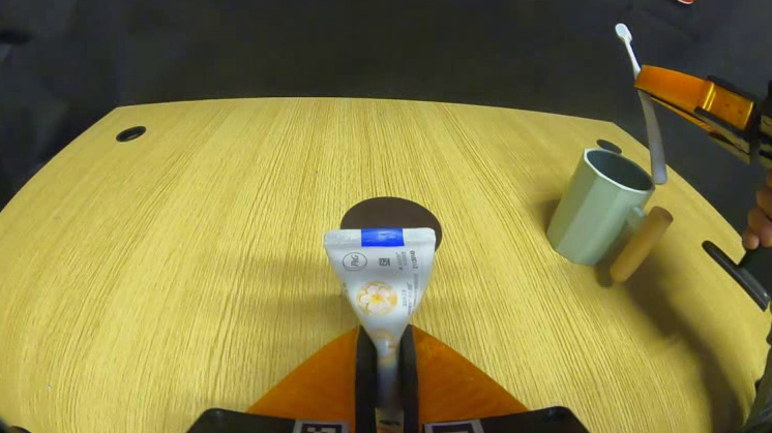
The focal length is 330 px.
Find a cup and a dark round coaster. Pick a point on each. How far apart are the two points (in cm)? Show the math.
Cup: at (603, 225), depth ≈ 24.7 cm
Dark round coaster: at (387, 212), depth ≈ 32.2 cm
Gap across the image ≈ 19.3 cm
Depth gap = 32.2 − 24.7 = 7.5 cm
Total distance = √(gap across the image² + depth gap²) = √(19.3² + 7.5²) = 20.7 cm
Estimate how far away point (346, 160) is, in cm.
40.6
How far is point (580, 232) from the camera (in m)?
0.266
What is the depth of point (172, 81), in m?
0.526
